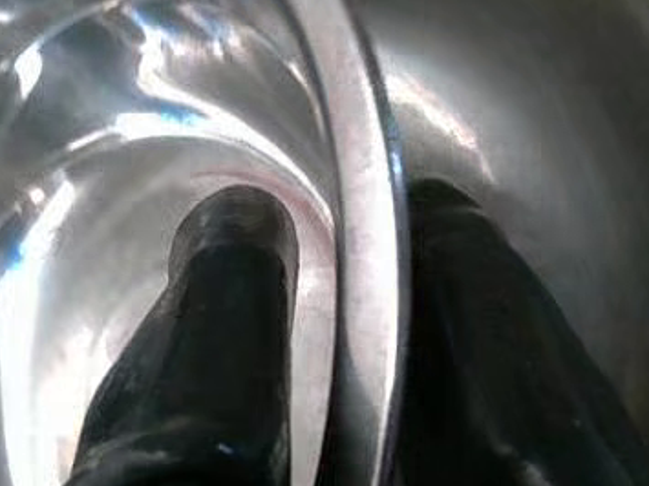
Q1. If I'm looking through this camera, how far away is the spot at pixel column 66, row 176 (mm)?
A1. 149 mm

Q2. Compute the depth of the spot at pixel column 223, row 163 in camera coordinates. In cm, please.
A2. 13.6 cm

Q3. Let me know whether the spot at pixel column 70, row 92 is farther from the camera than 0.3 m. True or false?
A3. False

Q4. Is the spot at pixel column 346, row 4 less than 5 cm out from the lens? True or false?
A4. False

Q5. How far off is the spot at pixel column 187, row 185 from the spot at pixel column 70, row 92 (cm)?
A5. 2.9 cm

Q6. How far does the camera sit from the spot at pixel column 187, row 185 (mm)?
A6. 141 mm

